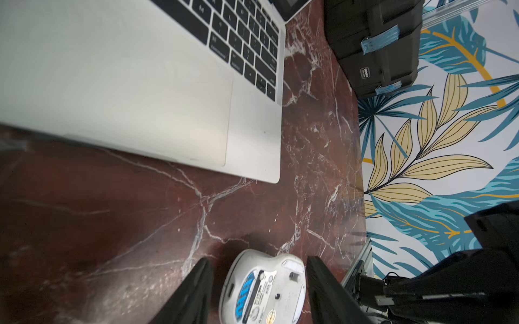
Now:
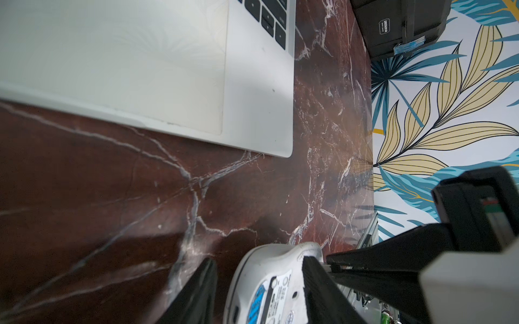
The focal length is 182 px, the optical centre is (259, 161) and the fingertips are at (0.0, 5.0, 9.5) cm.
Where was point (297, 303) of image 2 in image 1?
[279, 304]
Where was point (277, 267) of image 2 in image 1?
[265, 263]
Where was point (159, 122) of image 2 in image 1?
[185, 158]
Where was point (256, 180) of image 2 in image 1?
[249, 200]
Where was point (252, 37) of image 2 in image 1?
[249, 96]
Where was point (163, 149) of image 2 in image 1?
[184, 176]
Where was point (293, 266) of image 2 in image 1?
[278, 269]
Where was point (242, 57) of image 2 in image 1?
[241, 111]
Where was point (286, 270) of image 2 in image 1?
[272, 269]
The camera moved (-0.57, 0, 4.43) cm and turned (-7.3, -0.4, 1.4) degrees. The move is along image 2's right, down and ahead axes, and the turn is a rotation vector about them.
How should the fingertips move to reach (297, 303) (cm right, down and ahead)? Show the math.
Match in image 1: (279, 304)
Lens distortion: small
Corrected for the turn = (279, 304) rotated by (7.3, 0.4, -1.4) degrees = (281, 269)
Shift in y = 269 - 303 = -34 px
Pixels from centre = 269 - 161 = 108 px
Depth = (focal length * move down - pixels from centre * move ahead) / shift = (182 * 0 - 108 * 4.43) / (-34) = (0 - 478.44) / (-34) = -478.44 / (-34) = 14.1 cm
Right of the camera ~ 3.0 cm
Down from the camera ~ 10.3 cm
Offset = (right, down, depth) - fingertips = (3.0, 10.3, 14.1) - (0.0, 5.0, 9.5) = (3.0, 5.3, 4.6) cm
Between the fingers? no
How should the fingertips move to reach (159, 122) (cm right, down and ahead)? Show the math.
Match in image 1: (185, 158)
Lens distortion: small
Corrected for the turn = (185, 158) rotated by (7.3, 0.4, -1.4) degrees = (185, 136)
Shift in x = 185 - 159 = 26 px
Pixels from centre = 185 - 259 = -74 px
Depth = (focal length * move right - pixels from centre * move ahead) / shift = (182 * (-0.57) - (-74) * 4.43) / 26 = (-103.74 - (-327.82)) / 26 = 224.08 / 26 = 8.6 cm
Right of the camera ~ -4.7 cm
Down from the camera ~ -1.7 cm
Offset = (right, down, depth) - fingertips = (-4.7, -1.7, 8.6) - (0.0, 5.0, 9.5) = (-4.7, -6.7, -0.9) cm
Between the fingers? no
